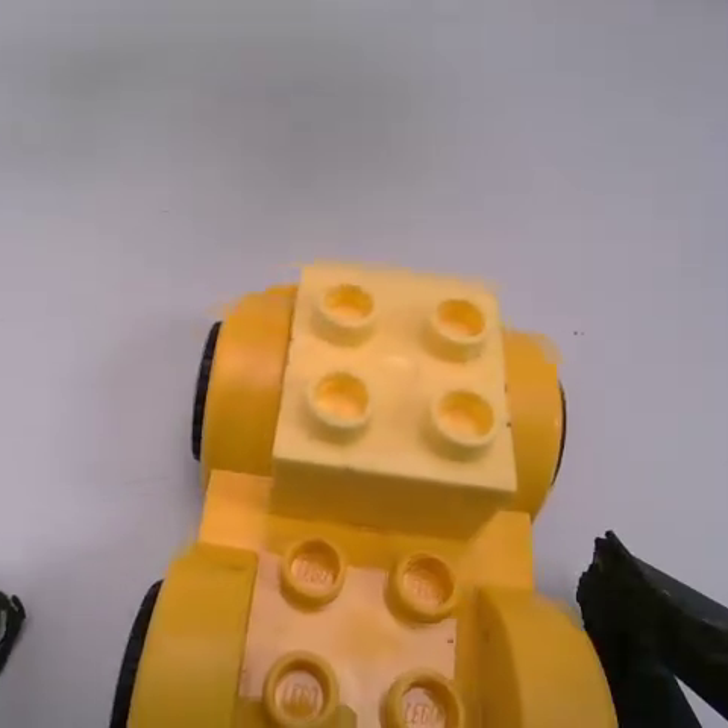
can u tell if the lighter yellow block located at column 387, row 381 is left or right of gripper To center on the lighter yellow block located at column 387, row 381, the arm must translate right.
